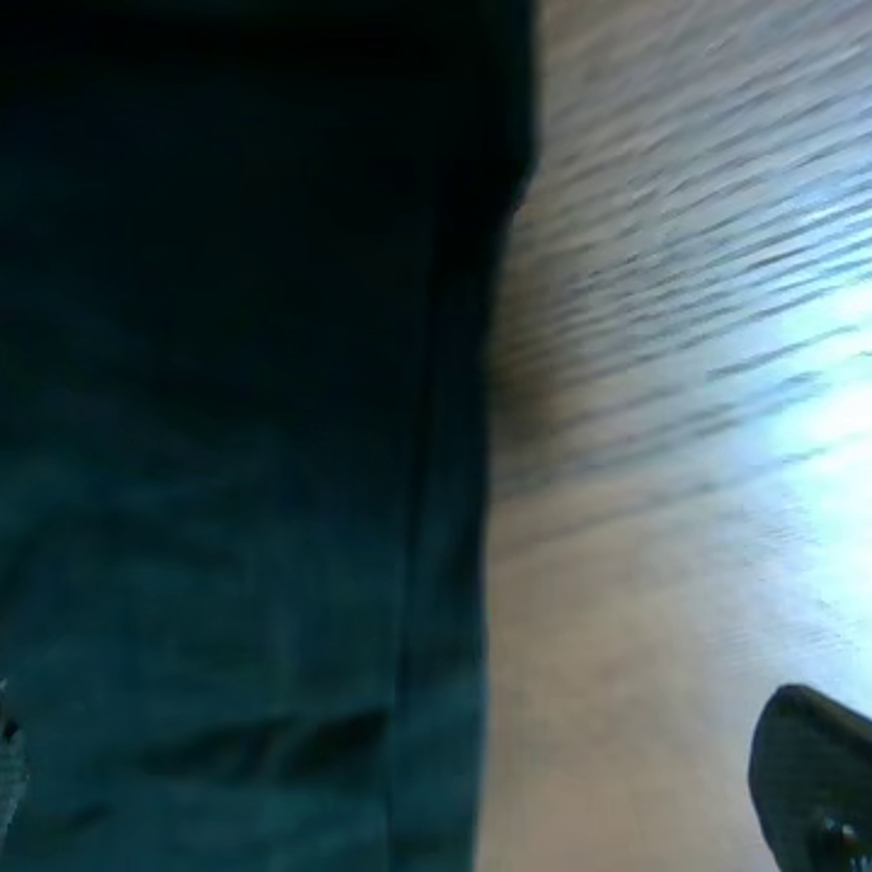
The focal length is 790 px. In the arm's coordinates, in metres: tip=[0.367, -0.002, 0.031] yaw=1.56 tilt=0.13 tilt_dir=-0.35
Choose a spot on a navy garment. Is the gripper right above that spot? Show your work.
Navy garment: at (59, 253)
Where the gripper would land: (400, 502)
Offset right in the image ≈ -0.048 m
Offset up in the image ≈ 0.043 m
Image right, in the arm's axes = (cos(yaw), sin(yaw)) = (cos(1.56), sin(1.56)) = (0.011, 1.000)
Image up, in the arm's axes = (-sin(yaw), cos(yaw)) = (-1.000, 0.011)
Move = offset right × image right + offset up × image up = -0.048 × (0.011, 1.000) + 0.043 × (-1.000, 0.011) = (-0.044, -0.048) m
Target = tip + move = (0.367, -0.002) + (-0.044, -0.048) = (0.323, -0.050) m
Distance to move = √((-0.044)² + (-0.048)²) = 0.065 m
Lined up (within 0.02 m)? 0.065 ≥ 0.02, so no
